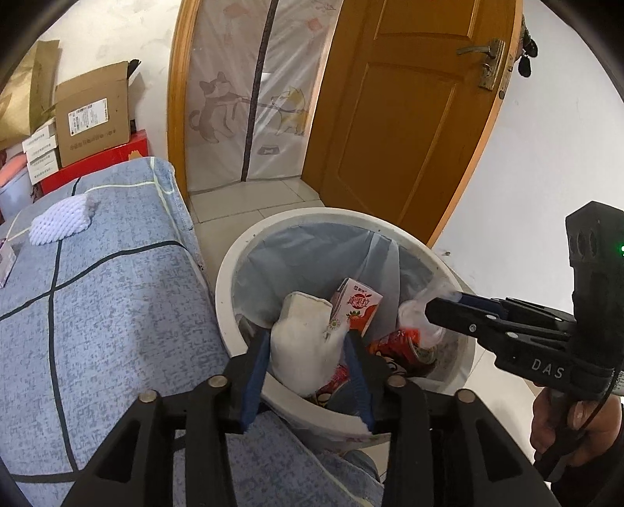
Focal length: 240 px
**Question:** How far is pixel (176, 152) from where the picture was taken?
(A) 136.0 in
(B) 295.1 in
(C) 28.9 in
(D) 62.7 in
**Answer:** (C) 28.9 in

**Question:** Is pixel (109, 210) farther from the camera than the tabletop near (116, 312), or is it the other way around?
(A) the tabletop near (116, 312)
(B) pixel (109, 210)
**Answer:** (B) pixel (109, 210)

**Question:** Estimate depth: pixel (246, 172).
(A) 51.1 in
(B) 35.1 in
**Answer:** (A) 51.1 in

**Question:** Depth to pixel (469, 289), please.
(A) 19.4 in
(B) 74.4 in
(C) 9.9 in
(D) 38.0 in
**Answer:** (D) 38.0 in

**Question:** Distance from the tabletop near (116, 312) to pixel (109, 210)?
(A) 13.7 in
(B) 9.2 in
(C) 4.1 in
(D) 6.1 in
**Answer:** (D) 6.1 in

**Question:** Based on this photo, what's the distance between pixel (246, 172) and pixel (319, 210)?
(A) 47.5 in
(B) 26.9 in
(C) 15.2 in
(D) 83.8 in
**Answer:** (A) 47.5 in

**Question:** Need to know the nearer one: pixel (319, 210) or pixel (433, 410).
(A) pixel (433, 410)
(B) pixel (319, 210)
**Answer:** (A) pixel (433, 410)

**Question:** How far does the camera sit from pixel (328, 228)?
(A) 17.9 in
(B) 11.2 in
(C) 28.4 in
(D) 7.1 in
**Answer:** (B) 11.2 in

